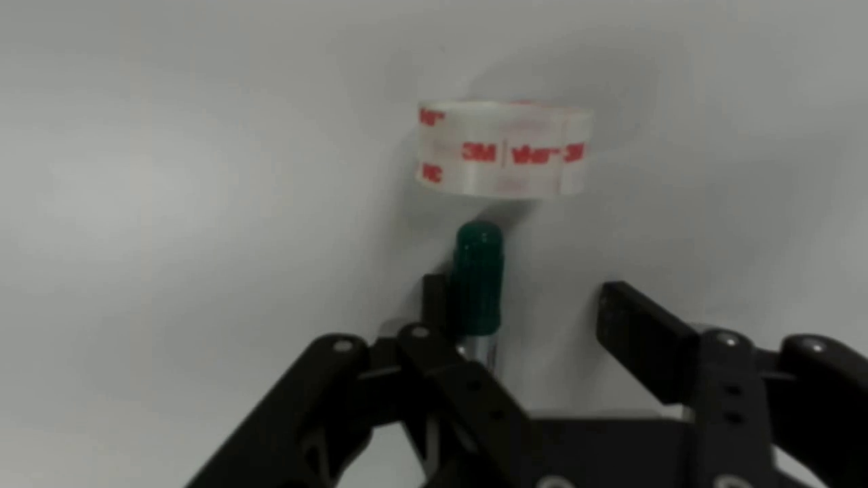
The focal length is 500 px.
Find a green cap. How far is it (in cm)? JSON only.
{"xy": [477, 261], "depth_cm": 15.3}
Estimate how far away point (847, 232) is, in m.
0.158
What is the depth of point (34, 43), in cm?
15.6
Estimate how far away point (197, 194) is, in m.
0.170
